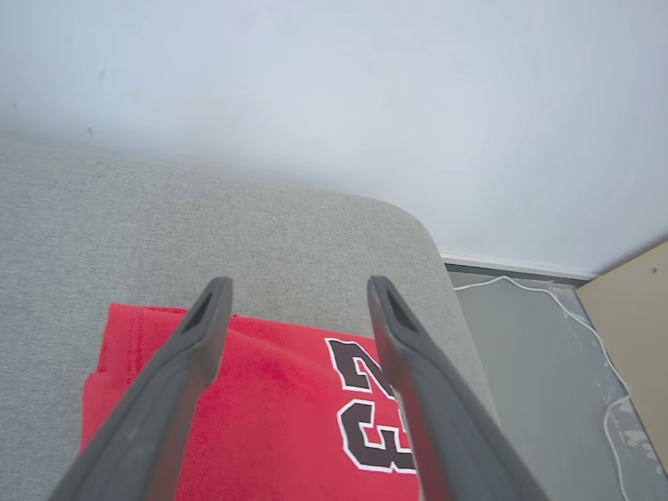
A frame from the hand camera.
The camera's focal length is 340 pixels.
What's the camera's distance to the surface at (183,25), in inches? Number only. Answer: 14.2
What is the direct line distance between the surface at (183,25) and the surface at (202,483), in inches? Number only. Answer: 16.8
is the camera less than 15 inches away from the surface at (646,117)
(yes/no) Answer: No
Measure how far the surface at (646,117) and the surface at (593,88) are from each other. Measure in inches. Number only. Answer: 5.6
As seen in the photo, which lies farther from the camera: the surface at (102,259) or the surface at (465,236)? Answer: surface at (465,236)
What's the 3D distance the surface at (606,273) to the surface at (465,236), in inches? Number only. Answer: 18.9
